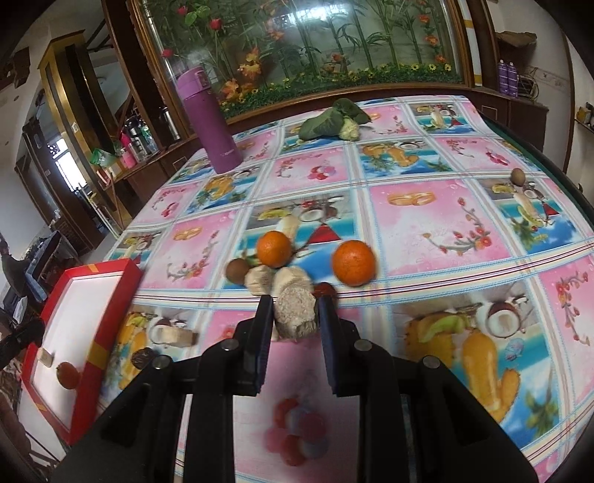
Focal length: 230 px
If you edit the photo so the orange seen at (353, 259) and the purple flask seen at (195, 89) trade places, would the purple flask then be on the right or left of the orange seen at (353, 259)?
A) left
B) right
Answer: B) right
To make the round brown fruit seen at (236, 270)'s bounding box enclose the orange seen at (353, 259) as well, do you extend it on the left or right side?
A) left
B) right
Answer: B) right
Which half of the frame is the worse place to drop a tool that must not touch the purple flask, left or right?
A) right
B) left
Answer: B) left
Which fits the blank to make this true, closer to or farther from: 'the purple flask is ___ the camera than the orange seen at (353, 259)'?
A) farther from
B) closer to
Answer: A) farther from
